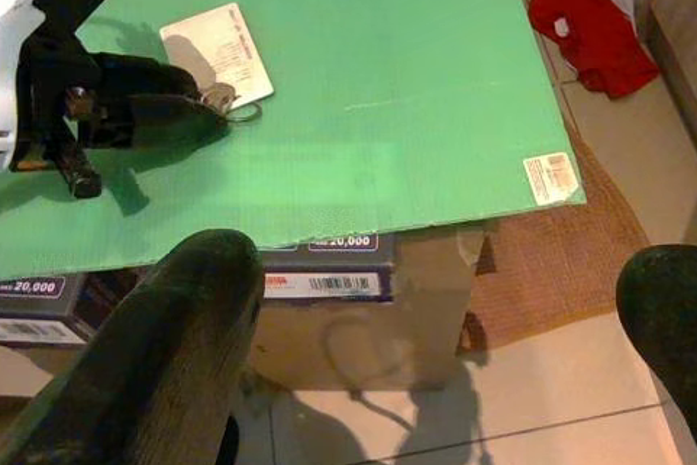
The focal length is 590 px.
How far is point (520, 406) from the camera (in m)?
0.80
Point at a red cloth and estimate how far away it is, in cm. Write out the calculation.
Pixel: (593, 28)
Edges: (562, 57), (623, 12)
Span in the image = √((623 - 562)² + (57 - 12)²) = 76 px
True span ≈ 12.3 cm
Depth = focal length × true span / span in the image = 590 × 12.3 / 76 = 95.5 cm
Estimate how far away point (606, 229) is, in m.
0.90
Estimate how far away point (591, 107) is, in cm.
97.5
